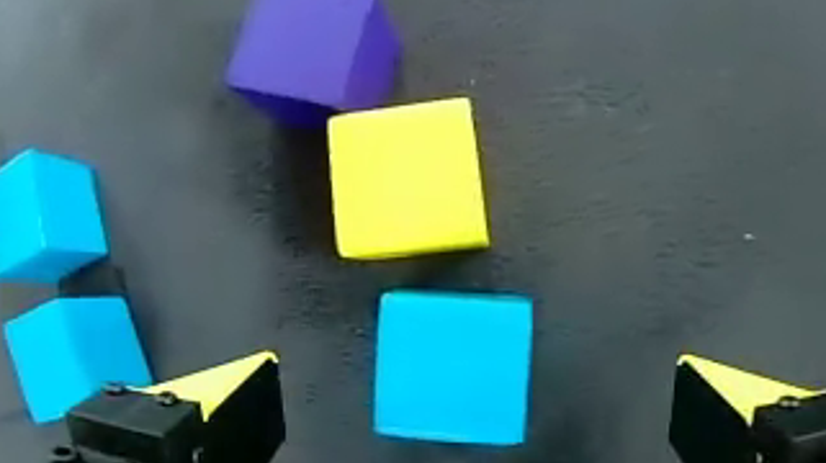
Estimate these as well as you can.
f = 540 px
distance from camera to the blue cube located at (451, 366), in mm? 103 millimetres.
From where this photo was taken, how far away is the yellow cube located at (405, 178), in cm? 10.9 centimetres.
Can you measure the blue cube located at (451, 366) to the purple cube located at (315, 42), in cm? 7.5 centimetres.
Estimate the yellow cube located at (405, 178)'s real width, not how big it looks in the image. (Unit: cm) 3.1 centimetres.
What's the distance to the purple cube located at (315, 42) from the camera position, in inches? 4.5 inches.
